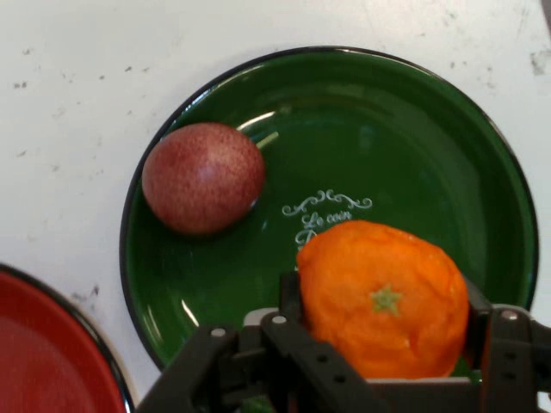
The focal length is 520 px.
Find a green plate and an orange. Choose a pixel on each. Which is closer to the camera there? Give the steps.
Green plate: at (364, 137), depth: about 32.6 cm
Orange: at (385, 297), depth: about 15.1 cm
Compare the depths: 15.1 < 32.6
Closer to the camera: orange
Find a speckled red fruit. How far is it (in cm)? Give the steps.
Location: (203, 172)
Edge pixels: (149, 204), (258, 150)
Size in the image = sqrt((258 - 149)^2 + (204 - 150)^2) = 122 px
Physical size: about 6.5 cm
Depth = focal length * physical size / size in the image = 520 * 6.5 / 122 = 27.7 cm
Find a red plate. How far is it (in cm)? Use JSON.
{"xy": [58, 367], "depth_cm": 29.7}
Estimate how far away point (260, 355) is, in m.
0.131
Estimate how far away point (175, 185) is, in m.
0.265
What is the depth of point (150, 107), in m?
0.340
